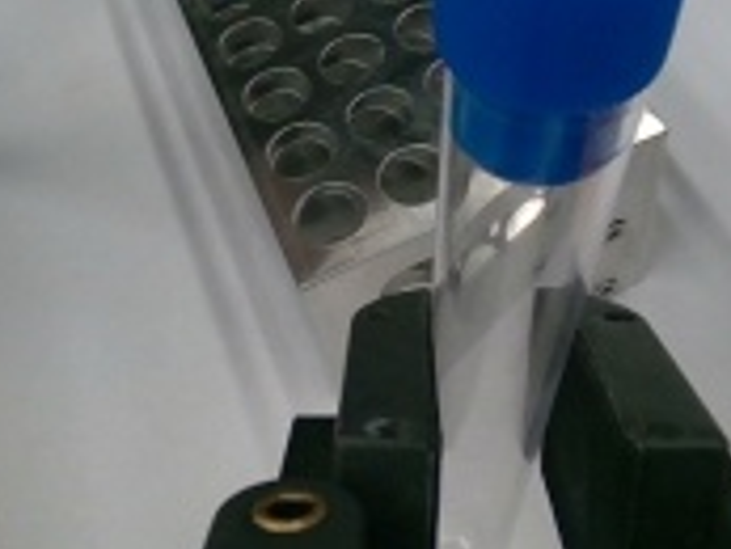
<question>From the camera, how far is the spot at [424, 149] in inches? Answer in JSON.</question>
<answer>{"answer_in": 9.4}</answer>
<question>Please compare the blue cap near [559, 14] and the metal rack near [314, 23] and say which is nearer to the camera. Answer in JSON.</question>
<answer>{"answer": "blue cap"}</answer>
<question>Is the separation between the spot at [314, 272] and the camera under 3.6 inches? Answer in JSON.</question>
<answer>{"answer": false}</answer>
<question>Compared with the spot at [65, 149], is the spot at [631, 242] closer to the camera? Answer in JSON.</question>
<answer>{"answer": true}</answer>
